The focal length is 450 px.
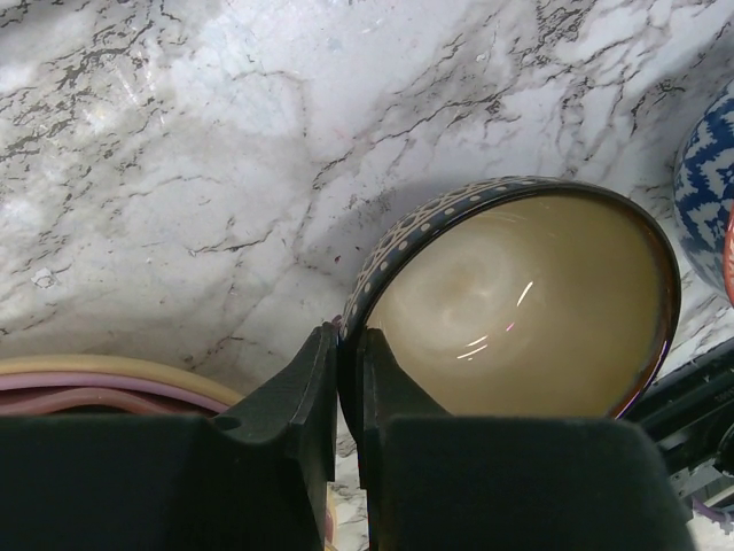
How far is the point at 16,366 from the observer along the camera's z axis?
5.27 inches

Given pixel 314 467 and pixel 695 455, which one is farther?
pixel 695 455

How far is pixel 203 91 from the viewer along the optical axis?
0.462 ft

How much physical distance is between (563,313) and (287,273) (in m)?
0.109

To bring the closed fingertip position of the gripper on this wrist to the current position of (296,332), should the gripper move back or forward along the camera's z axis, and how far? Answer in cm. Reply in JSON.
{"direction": "forward", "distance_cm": 3.7}

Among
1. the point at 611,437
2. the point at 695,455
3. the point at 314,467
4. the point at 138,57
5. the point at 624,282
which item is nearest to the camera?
the point at 611,437

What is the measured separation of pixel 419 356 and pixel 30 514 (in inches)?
6.34

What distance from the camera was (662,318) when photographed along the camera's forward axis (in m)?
0.150

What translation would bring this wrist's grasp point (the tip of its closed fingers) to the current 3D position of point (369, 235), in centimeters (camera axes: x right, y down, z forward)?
(0.6, -3.6, 2.6)

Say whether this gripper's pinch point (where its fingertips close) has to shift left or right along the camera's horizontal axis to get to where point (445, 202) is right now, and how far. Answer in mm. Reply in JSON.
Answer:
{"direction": "right", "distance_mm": 27}

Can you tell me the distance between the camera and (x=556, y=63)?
0.164 m

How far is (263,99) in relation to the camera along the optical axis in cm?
14.6

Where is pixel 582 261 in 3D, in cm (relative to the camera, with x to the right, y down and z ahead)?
(7.6, -0.7, 16.2)

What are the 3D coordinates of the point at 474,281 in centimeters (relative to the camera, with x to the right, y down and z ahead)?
(4.2, 0.0, 18.2)

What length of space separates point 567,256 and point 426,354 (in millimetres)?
67

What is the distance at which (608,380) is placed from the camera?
165 mm

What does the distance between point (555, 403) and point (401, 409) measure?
11.8cm

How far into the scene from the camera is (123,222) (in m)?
0.151

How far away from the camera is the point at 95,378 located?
0.443 ft

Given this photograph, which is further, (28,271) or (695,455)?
(695,455)

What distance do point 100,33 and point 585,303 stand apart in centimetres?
18.3

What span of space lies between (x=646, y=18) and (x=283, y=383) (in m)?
0.183

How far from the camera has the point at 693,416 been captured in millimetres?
268

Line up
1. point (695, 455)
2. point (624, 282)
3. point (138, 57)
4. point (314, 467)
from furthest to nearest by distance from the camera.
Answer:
1. point (695, 455)
2. point (624, 282)
3. point (138, 57)
4. point (314, 467)

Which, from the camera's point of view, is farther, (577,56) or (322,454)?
(577,56)

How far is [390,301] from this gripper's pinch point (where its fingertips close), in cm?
3.0

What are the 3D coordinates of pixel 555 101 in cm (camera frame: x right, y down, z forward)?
(7.0, -6.8, 17.0)
